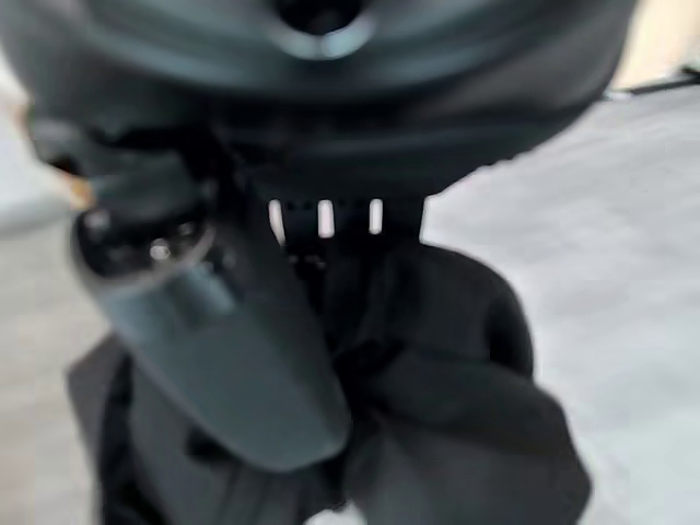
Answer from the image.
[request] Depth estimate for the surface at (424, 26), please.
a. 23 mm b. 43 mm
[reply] b
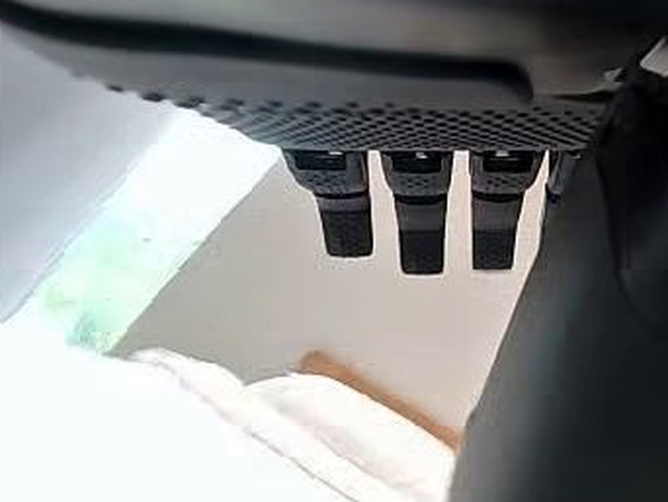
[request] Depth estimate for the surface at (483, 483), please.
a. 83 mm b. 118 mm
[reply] a
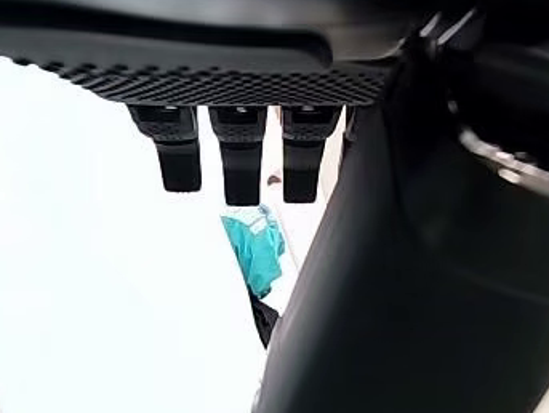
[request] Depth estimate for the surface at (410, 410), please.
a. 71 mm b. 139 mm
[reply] a
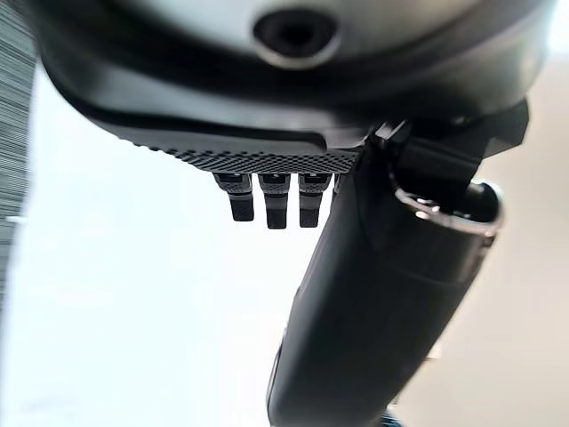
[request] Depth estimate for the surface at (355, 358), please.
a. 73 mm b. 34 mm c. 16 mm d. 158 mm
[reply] a
